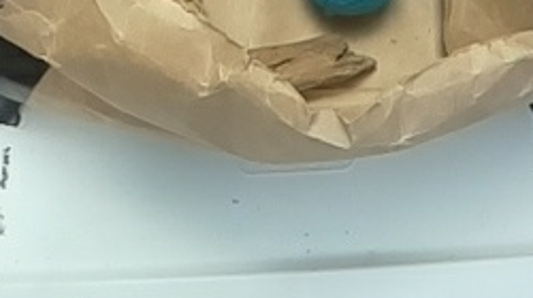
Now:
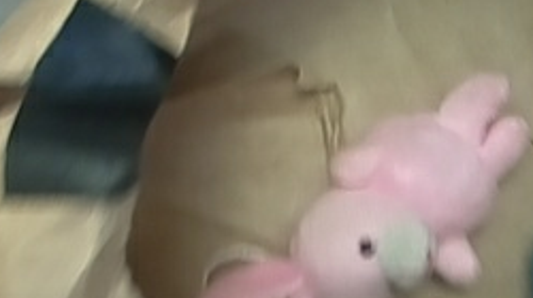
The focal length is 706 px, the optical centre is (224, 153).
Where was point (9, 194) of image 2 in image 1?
out of view
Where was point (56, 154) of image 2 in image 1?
out of view
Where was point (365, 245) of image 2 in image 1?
out of view
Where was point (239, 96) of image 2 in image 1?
out of view
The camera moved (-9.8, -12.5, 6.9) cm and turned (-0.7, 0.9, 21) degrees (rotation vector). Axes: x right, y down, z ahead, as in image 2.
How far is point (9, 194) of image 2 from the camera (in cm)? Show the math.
Match in image 1: out of view, so can't triangulate
Depth by eye ≈ 11.5 cm
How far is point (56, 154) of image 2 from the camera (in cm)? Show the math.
Match in image 1: out of view, so can't triangulate
Depth by eye ≈ 11.7 cm
